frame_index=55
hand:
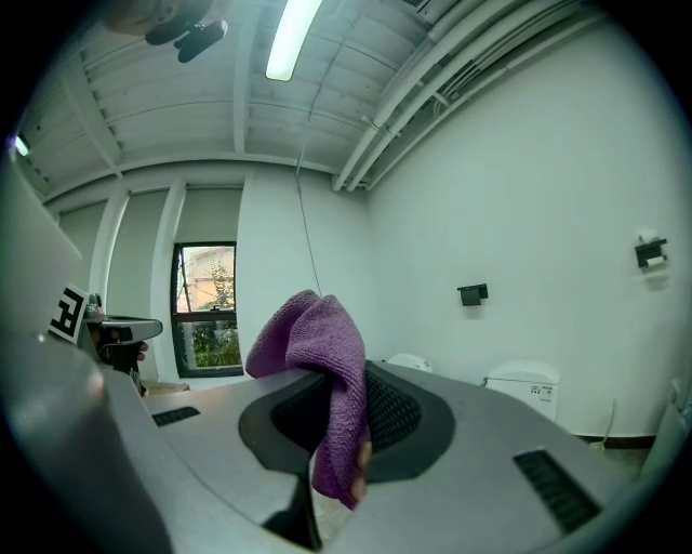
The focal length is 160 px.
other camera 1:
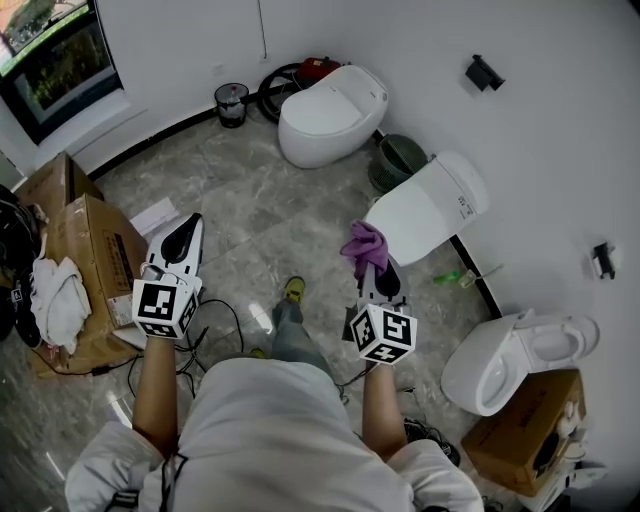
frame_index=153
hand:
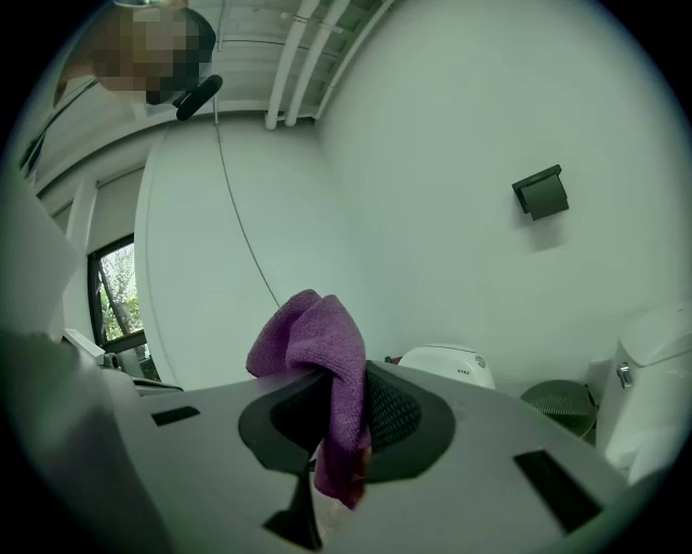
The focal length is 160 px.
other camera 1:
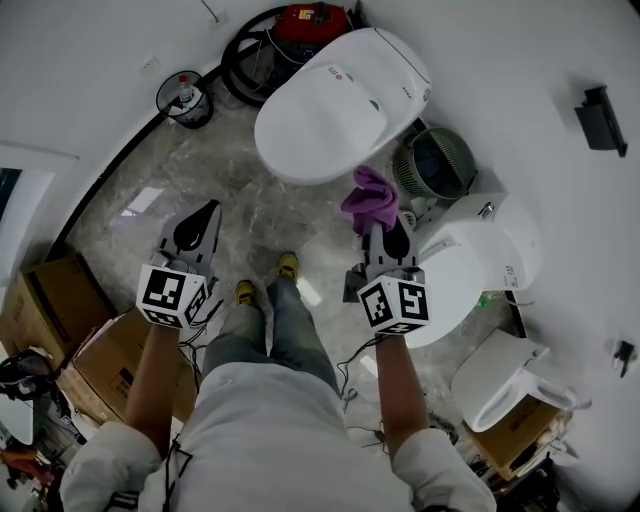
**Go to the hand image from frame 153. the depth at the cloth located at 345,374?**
Around 0.09 m

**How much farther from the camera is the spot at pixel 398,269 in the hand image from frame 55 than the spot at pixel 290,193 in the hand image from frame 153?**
0.61 m

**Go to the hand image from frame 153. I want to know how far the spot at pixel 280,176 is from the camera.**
Around 1.11 m

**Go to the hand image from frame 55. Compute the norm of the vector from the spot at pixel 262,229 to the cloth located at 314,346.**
Around 1.77 m

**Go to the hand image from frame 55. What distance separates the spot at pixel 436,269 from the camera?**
Around 1.32 m

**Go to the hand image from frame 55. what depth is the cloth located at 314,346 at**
Around 0.09 m

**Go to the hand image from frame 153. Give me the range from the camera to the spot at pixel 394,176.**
Around 0.85 m

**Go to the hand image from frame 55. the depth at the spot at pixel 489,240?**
Around 0.92 m

